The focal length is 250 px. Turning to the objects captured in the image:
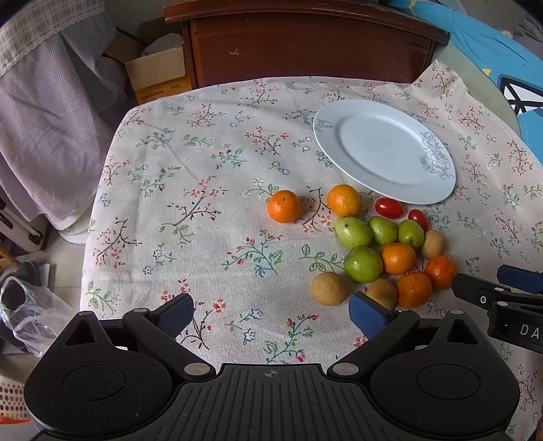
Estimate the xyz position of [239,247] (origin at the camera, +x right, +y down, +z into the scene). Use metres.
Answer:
(-0.028, 0.012, 0.218)

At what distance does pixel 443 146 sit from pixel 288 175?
0.246 metres

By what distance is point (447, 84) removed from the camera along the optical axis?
321 millimetres

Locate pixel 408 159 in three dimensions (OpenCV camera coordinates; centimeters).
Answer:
(17.7, -9.8, 28.6)

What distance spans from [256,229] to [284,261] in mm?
41

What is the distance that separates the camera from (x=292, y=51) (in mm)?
325

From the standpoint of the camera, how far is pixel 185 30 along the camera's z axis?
0.264 m

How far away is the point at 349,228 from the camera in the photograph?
0.206m

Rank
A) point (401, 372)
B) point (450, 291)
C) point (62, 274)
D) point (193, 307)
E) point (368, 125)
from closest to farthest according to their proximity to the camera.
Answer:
point (401, 372) → point (193, 307) → point (450, 291) → point (368, 125) → point (62, 274)

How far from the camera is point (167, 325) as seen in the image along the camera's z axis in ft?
0.347

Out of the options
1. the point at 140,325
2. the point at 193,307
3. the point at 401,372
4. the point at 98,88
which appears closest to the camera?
the point at 401,372

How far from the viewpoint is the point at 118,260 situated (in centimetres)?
20.3

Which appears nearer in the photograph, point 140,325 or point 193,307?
point 140,325

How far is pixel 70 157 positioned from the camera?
389mm

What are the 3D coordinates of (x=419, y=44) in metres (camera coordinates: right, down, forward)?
(0.276, -0.356, 0.311)

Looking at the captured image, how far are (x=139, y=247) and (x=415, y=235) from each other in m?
0.253

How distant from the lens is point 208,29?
0.267 metres

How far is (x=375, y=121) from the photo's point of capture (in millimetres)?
324

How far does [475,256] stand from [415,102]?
31.6 centimetres

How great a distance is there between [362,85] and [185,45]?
315mm

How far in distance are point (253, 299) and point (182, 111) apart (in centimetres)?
29.6

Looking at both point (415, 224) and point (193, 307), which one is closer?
point (193, 307)

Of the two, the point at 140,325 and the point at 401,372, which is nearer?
the point at 401,372
